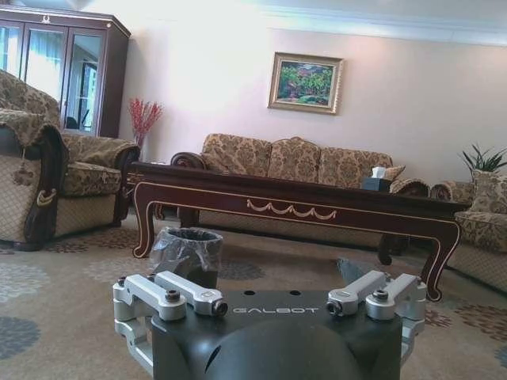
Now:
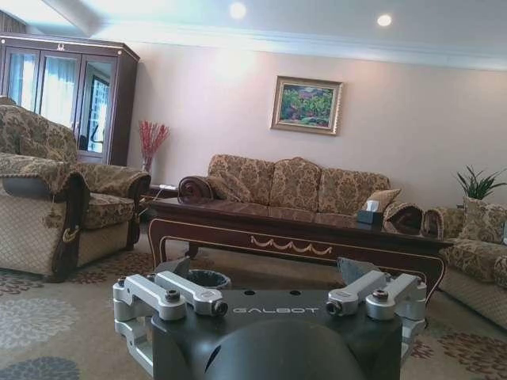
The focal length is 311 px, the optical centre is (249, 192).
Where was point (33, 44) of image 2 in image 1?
[16, 16]
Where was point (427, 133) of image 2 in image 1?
[430, 112]
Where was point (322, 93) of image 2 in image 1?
[321, 71]
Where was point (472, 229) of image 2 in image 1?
[484, 201]
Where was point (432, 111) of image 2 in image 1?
[435, 88]
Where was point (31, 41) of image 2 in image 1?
[13, 13]
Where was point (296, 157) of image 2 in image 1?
[295, 136]
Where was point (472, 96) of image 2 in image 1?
[478, 73]
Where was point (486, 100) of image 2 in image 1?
[492, 77]
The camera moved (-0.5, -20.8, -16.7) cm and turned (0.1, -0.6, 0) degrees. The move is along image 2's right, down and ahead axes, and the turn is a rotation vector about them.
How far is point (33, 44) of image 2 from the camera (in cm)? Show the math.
In image 1: (16, 16)
Lens distortion: small
Corrected for the turn = (16, 16) rotated by (-0.1, 0.6, 0) degrees = (21, 18)
Parallax in y = 18 - 44 = -26 px
Pixels from centre = 18 - 192 = -174 px
Depth = (focal length * move down - pixels from centre * move ahead) / parallax = (311 * (-20.8) - (-174) * (-16.7)) / (-26) = (-6468.8 - 2905.8) / (-26) = -9374.6 / (-26) = 360.6 cm
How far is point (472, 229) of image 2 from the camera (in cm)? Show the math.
In image 1: (484, 201)
Lens distortion: small
Corrected for the turn = (484, 201) rotated by (-0.1, 0.6, 0) degrees = (489, 202)
Parallax in y = 202 - 229 = -27 px
Pixels from centre = 202 - 192 = 10 px
Depth = (focal length * move down - pixels from centre * move ahead) / parallax = (311 * (-20.8) - 10 * (-16.7)) / (-27) = (-6468.8 - (-167)) / (-27) = -6301.8 / (-27) = 233.4 cm
